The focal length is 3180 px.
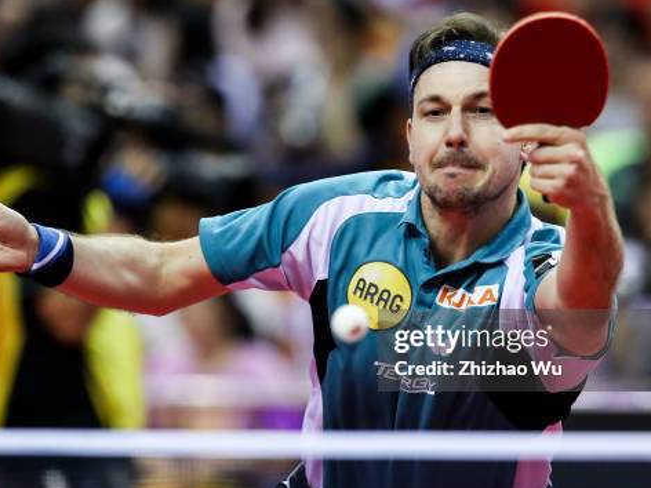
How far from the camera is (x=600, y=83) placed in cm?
702

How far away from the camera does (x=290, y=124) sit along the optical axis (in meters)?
19.8

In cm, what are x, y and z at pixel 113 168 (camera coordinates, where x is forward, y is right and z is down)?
(1690, -113, -40)

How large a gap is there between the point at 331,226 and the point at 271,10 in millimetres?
13770

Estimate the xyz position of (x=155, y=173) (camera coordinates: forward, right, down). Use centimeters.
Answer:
(1690, -91, -38)

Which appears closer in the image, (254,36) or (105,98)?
(105,98)

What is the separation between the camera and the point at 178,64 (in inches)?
829

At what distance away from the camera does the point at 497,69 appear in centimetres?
706

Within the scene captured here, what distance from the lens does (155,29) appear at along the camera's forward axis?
21.9 metres

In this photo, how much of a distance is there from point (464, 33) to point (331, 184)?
715 mm

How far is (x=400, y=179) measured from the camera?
8.53m

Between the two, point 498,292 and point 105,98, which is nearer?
point 498,292

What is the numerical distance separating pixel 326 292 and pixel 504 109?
115 cm

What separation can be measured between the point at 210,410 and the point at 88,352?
271 cm

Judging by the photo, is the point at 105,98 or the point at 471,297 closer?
the point at 471,297

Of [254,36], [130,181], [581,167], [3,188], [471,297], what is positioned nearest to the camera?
[581,167]

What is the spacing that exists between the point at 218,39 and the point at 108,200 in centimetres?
562

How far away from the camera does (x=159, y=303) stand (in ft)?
27.1

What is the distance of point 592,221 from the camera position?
674cm

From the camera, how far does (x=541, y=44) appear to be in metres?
7.03

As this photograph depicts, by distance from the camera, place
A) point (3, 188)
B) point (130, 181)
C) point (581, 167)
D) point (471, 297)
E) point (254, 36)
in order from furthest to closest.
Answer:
point (254, 36)
point (130, 181)
point (3, 188)
point (471, 297)
point (581, 167)

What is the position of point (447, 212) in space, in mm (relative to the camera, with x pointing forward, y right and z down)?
(8003, 307, -78)

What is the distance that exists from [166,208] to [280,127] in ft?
11.3
